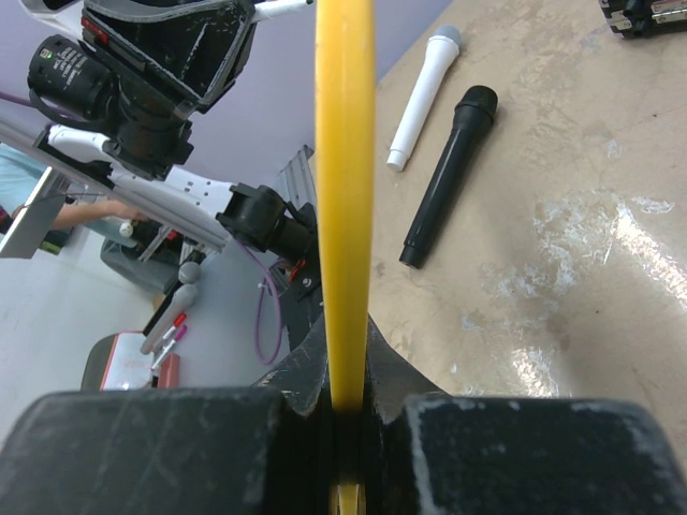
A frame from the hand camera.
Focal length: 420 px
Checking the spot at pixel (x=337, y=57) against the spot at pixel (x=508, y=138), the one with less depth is the spot at pixel (x=337, y=57).
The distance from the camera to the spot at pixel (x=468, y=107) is 49.8 centimeters.
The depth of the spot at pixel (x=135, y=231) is 165.6 centimeters.
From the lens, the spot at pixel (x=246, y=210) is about 60.1 centimeters away.
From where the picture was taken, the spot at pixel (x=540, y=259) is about 39.3 centimeters away.
